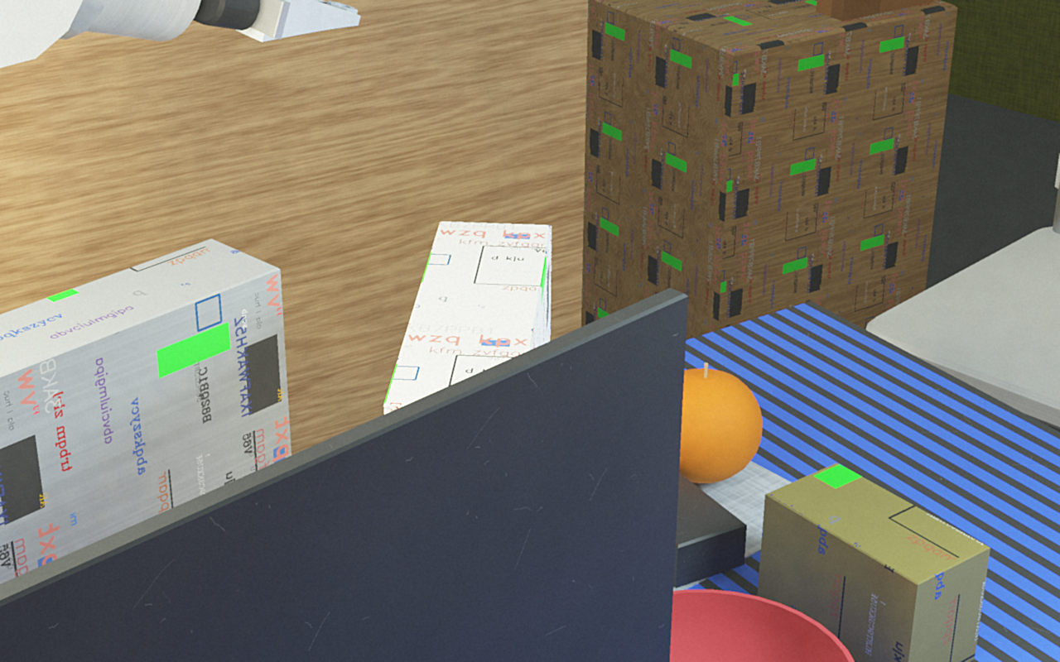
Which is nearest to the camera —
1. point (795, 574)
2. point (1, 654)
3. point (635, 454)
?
point (1, 654)

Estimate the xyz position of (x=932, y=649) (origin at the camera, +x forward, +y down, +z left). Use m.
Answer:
(1.032, 0.183, -0.231)

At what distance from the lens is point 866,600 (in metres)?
1.035

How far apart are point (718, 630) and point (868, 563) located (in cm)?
9.4

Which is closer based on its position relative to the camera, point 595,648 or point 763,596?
point 595,648

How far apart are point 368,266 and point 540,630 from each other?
43.61 inches

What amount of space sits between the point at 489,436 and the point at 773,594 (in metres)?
0.606

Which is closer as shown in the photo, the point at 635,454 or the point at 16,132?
the point at 635,454

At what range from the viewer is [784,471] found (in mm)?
1262

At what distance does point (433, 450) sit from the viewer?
517mm

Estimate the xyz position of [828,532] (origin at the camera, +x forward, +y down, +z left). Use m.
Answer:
(1.046, 0.118, -0.174)

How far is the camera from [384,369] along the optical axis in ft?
5.662

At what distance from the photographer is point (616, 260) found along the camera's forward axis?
272.1 centimetres

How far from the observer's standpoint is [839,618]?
41.68 inches

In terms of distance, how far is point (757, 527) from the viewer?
119.4 centimetres

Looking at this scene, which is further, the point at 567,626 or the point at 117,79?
the point at 117,79

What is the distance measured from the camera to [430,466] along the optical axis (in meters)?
0.518

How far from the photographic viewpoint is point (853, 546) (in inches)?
40.62

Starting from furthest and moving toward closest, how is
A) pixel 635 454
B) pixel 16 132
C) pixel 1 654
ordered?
pixel 16 132, pixel 635 454, pixel 1 654

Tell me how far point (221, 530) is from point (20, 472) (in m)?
0.332

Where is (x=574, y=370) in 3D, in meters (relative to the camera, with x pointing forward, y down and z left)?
(0.552, 0.012, -0.014)

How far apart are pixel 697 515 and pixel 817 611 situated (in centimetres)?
11.0

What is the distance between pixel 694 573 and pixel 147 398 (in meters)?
0.441
